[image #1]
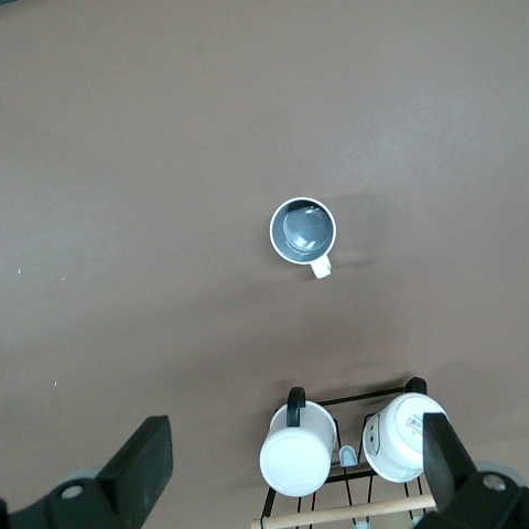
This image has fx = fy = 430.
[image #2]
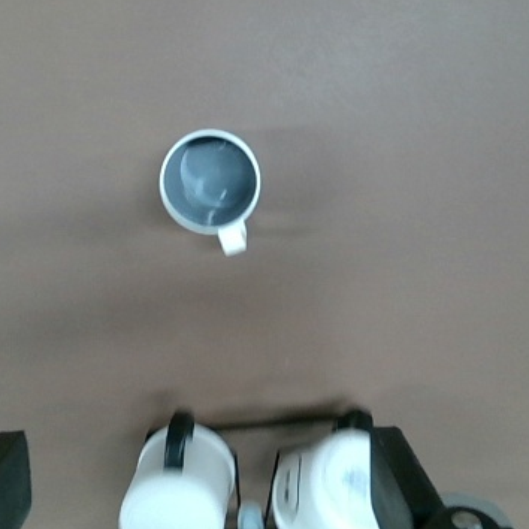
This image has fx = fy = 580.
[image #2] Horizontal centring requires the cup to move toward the right.
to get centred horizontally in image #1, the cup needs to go left.
